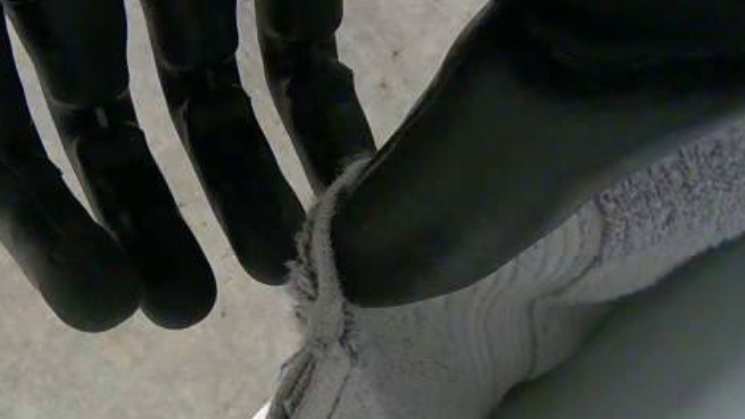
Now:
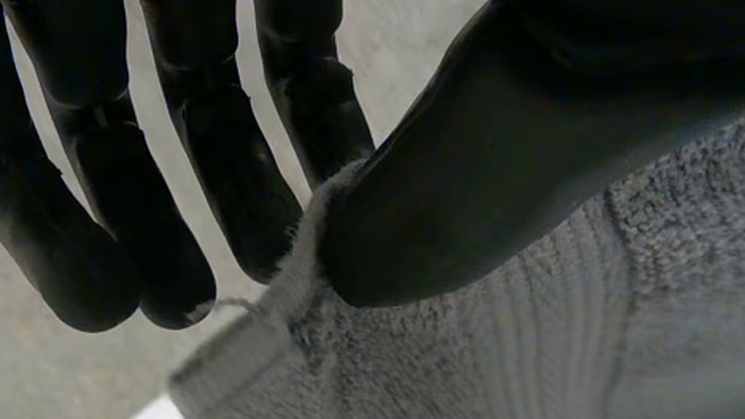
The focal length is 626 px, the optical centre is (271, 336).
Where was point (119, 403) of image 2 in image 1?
[227, 414]
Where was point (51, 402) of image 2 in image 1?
out of view
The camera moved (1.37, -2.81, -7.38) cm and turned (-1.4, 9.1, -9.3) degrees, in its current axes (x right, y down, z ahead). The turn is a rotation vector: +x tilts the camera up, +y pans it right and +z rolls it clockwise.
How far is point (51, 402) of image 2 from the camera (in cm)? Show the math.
In image 1: out of view, so can't triangulate
Estimated depth ≈ 69.0 cm
